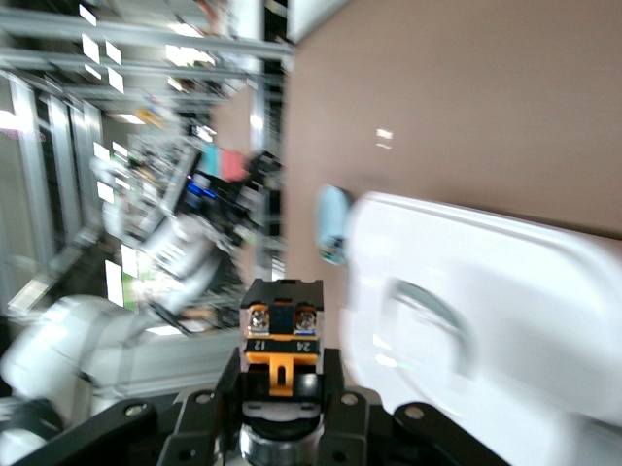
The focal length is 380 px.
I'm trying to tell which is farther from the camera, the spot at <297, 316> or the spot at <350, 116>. the spot at <350, 116>
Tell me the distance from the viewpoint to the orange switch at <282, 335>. 12.9 cm
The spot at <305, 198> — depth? 113.6 cm
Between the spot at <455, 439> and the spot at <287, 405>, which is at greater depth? the spot at <287, 405>
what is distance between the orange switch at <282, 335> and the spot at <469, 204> 41.9 cm
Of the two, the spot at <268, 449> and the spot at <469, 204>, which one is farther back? the spot at <469, 204>
